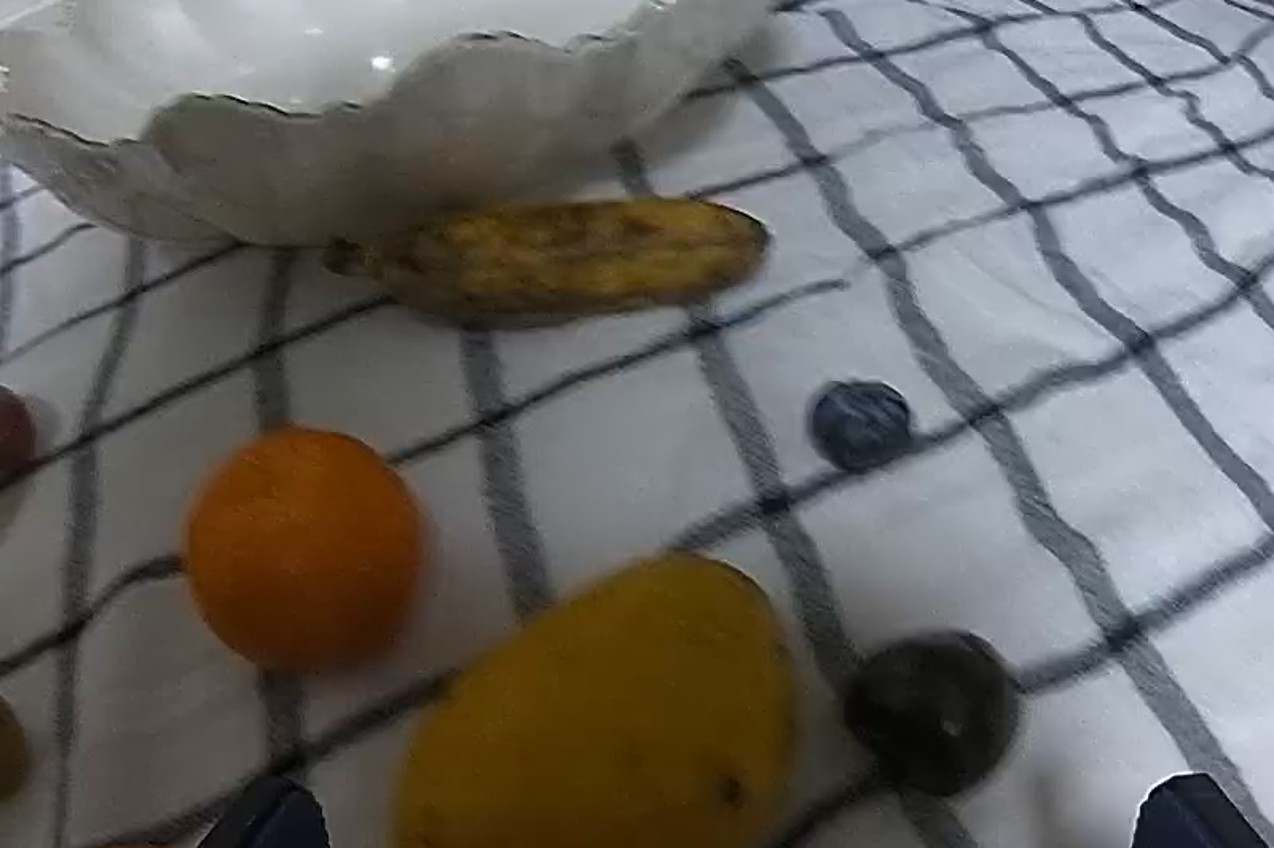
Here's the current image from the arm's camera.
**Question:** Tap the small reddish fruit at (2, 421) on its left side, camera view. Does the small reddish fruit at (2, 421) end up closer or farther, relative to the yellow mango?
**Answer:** closer

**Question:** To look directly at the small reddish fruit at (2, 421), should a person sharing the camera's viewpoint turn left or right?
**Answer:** left

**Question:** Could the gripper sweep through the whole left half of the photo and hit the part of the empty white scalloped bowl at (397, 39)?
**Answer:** yes

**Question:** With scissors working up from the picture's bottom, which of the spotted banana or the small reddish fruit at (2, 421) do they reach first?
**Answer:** the small reddish fruit

